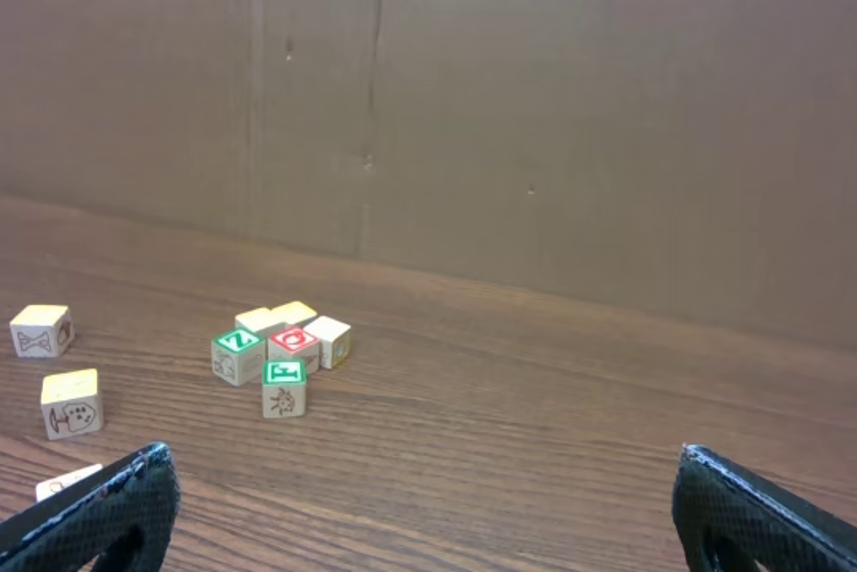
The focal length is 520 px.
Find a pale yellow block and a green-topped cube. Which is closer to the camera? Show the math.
Pale yellow block: pixel (294, 312), depth ≈ 46.2 cm
Green-topped cube: pixel (284, 383), depth ≈ 37.0 cm
Compare the depths: 37.0 < 46.2
Answer: green-topped cube
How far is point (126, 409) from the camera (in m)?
0.366
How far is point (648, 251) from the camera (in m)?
0.616
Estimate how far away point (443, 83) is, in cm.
57.8
